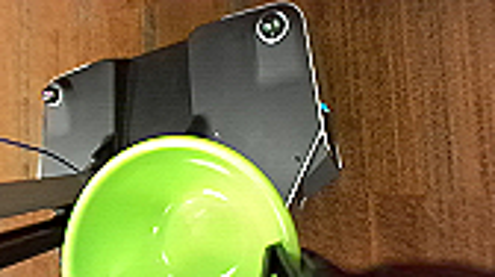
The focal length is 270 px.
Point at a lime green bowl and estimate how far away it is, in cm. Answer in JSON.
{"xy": [181, 213], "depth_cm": 17.3}
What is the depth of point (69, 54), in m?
1.01
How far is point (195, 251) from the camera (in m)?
0.16
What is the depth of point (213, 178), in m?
0.17
